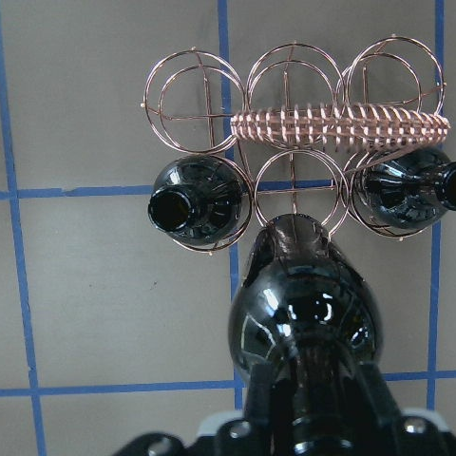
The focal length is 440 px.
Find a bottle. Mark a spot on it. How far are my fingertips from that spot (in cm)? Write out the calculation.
Where the fingertips would meet: at (314, 390), depth ≈ 16.0 cm
Bottle: at (196, 199), depth ≈ 25.6 cm
Ahead = object depth − fingertip depth = 25.6 − 16.0 = 9.6 cm
Right of the fingertips ≈ -6.2 cm
Down from the fingertips ≈ -7.5 cm
Total distance = √(ahead² + right² + down²) = √(9.6² + (-6.2)² + (-7.5)²) = 13.7 cm
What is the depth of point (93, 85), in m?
0.48
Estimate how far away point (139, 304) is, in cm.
51.7
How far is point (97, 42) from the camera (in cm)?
47.3
